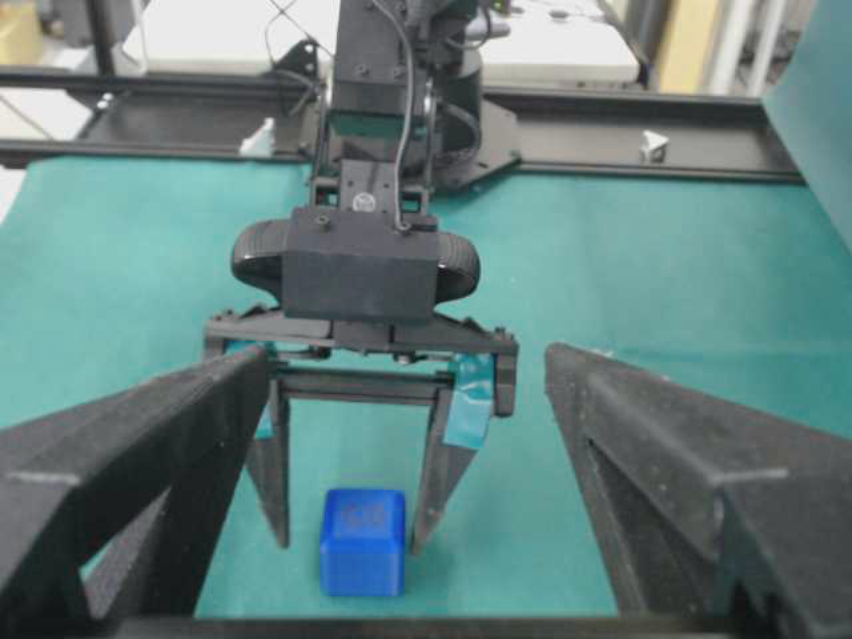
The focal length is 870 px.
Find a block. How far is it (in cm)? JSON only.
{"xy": [364, 541], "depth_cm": 40.0}
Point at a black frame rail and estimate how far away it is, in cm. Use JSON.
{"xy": [599, 127], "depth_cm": 82.0}
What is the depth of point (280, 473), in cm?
37.4
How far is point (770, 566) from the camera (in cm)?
8.2
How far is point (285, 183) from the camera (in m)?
0.718
